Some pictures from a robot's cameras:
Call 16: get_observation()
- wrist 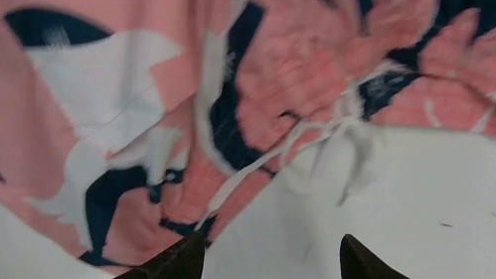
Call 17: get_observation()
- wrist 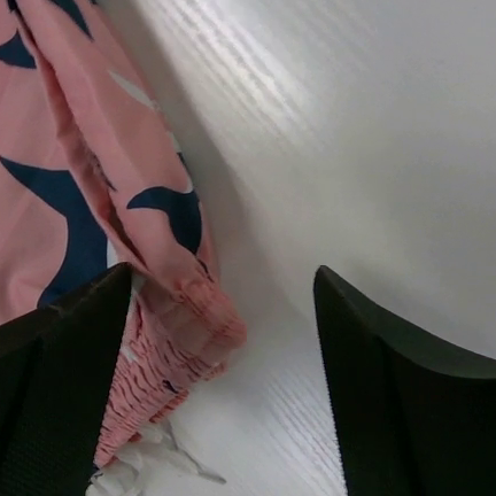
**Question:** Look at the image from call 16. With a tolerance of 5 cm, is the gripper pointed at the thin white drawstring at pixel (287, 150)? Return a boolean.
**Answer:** True

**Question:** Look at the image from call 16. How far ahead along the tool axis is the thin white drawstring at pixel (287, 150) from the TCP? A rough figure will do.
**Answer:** 7 cm.

